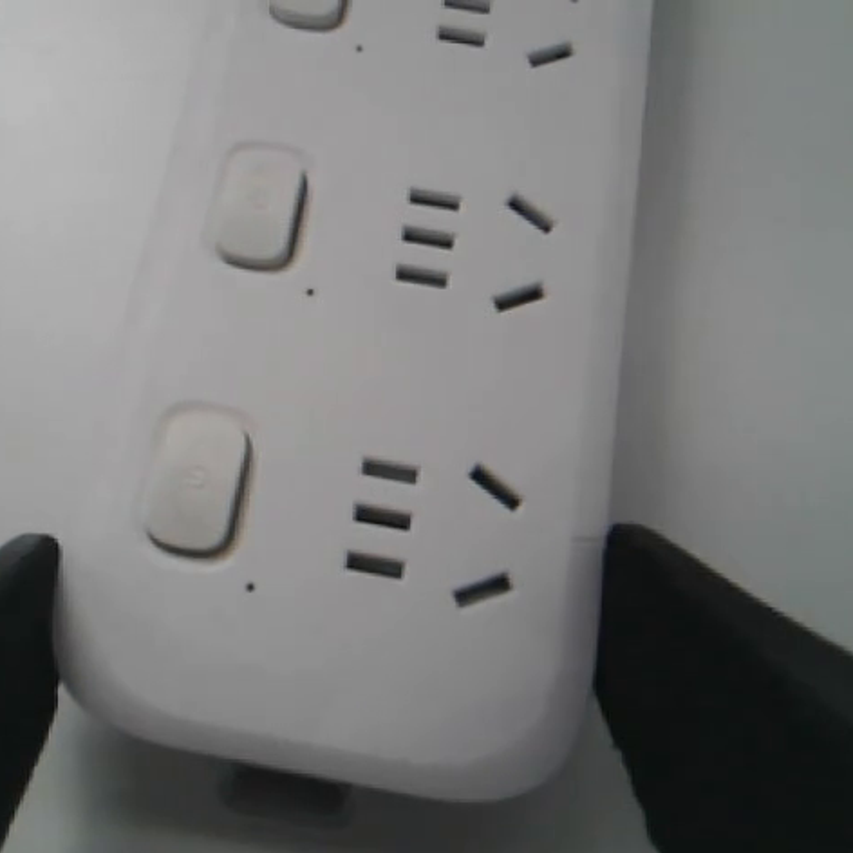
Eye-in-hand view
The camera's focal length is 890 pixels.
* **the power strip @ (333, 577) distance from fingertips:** 0.012 meters
